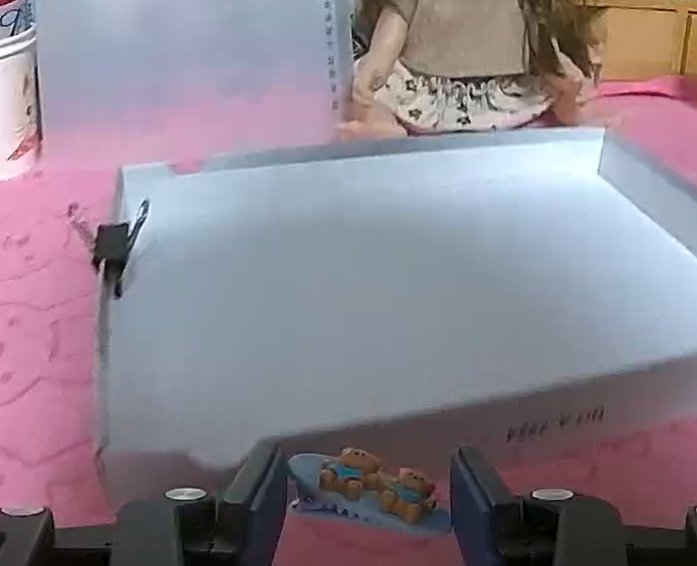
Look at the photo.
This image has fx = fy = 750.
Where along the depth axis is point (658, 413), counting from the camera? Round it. 26 centimeters
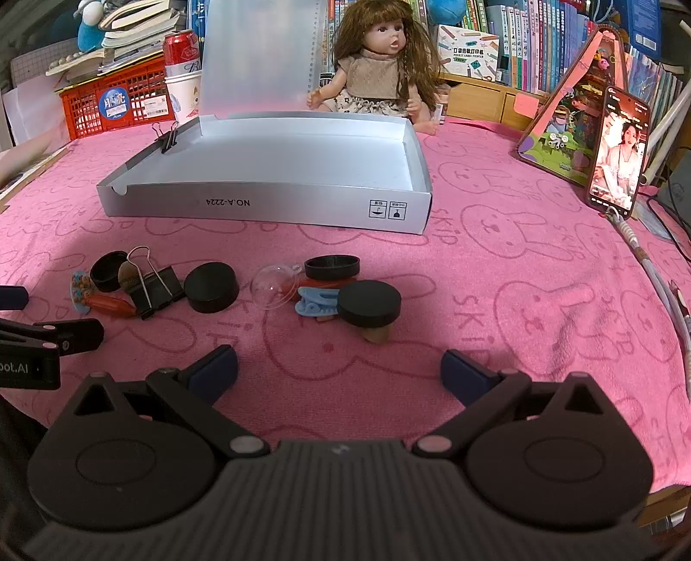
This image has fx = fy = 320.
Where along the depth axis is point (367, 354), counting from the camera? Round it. 16 centimeters
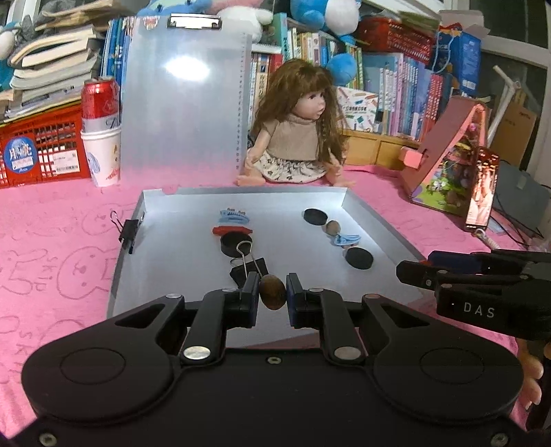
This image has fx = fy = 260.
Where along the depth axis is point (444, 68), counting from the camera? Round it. 56 centimeters
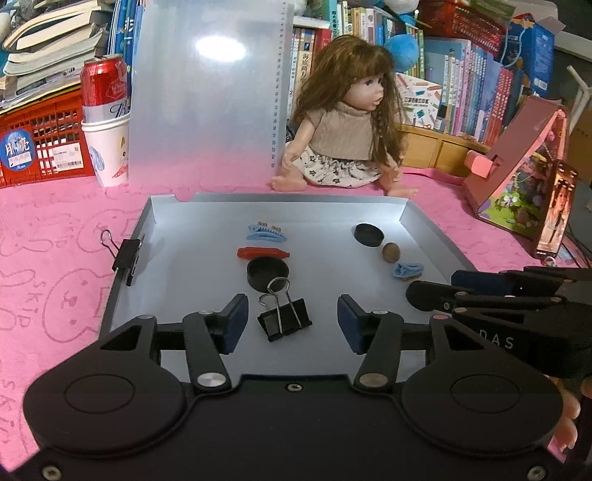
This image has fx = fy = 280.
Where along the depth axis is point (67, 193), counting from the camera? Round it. 30 centimeters
